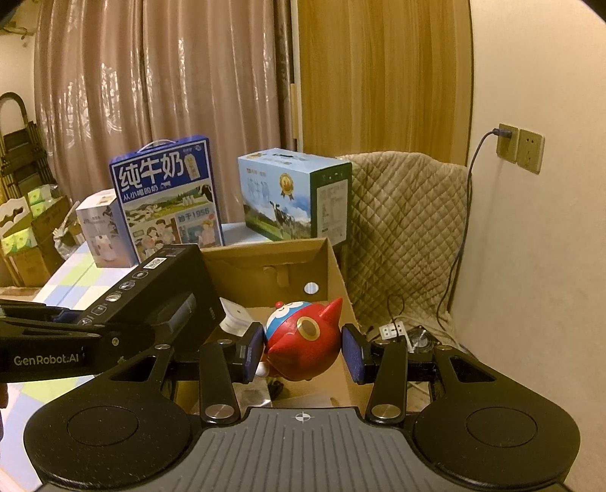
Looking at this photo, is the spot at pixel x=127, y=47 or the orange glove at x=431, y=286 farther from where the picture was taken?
not in this picture

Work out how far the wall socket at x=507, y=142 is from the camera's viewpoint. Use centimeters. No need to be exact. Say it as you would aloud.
fifty-two centimetres

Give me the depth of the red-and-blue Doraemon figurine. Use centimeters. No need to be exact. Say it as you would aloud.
thirteen centimetres

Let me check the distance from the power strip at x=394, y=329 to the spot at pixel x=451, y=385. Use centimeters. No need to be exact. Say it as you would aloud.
seventy-six centimetres

